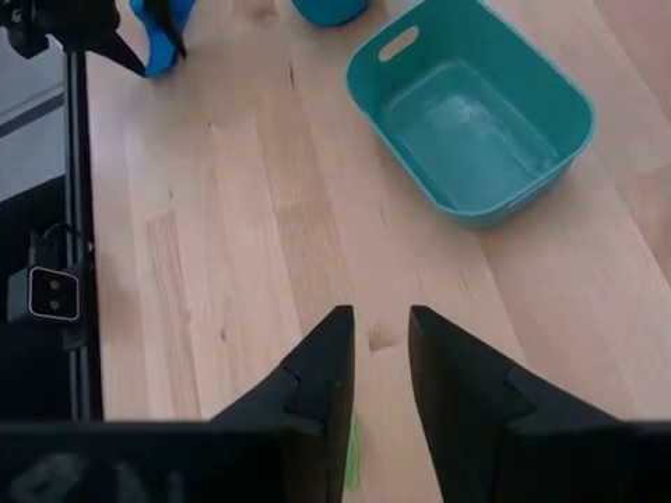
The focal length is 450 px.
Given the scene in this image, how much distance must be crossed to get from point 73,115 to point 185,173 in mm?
184

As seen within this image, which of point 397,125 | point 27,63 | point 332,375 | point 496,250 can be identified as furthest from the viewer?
point 27,63

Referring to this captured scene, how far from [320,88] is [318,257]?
6.01 inches

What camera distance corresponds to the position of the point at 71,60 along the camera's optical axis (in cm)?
52.5

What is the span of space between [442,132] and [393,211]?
0.071 m

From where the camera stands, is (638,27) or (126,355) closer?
(638,27)

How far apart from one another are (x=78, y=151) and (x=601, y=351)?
1.641 feet

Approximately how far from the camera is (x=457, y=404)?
79 mm

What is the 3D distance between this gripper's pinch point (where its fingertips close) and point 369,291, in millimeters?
216

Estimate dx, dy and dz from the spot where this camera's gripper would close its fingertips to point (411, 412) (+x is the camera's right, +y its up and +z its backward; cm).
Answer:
(3.6, -8.7, -18.3)

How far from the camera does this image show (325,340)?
0.272 feet

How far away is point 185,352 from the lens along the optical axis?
0.364m

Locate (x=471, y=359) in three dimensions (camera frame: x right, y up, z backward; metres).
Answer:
(0.023, -0.018, -0.076)

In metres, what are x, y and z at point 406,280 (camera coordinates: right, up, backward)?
(0.050, -0.020, -0.317)

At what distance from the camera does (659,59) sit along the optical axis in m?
0.297

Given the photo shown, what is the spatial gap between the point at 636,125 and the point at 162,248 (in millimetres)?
379

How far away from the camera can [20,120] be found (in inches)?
72.17

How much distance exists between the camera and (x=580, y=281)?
278mm

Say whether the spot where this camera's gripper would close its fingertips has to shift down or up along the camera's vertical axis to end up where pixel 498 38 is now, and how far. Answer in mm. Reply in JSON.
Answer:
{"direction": "up", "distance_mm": 160}

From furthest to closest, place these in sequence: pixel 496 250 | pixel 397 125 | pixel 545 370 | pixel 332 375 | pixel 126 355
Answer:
pixel 126 355
pixel 397 125
pixel 496 250
pixel 545 370
pixel 332 375

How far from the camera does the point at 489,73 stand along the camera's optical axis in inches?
12.93

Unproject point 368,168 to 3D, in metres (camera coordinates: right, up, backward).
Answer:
(0.026, 0.065, -0.352)

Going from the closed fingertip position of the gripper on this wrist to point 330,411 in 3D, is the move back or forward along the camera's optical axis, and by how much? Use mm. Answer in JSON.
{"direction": "back", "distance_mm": 50}

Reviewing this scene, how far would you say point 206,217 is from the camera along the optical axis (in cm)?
39.5

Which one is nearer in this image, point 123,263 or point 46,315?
point 46,315

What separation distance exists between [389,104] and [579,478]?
0.338m

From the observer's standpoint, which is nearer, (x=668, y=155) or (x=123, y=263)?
(x=668, y=155)
